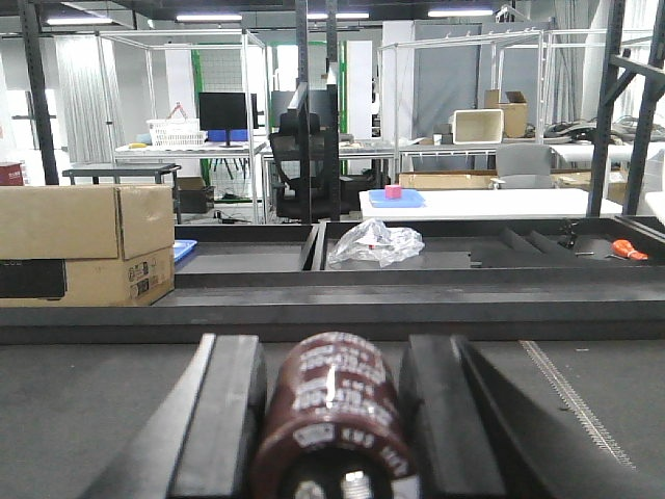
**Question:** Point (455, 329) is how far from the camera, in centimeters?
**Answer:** Point (455, 329) sits about 93.0 cm away.

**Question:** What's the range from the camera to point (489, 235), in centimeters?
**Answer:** Approximately 180.0 cm.

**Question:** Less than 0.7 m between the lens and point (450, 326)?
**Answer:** no

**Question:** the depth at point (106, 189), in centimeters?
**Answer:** It's roughly 92.8 cm from the lens.

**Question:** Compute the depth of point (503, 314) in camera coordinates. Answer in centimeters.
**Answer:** Depth: 92.0 cm.

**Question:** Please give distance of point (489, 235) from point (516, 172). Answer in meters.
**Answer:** Estimated: 1.556 m.

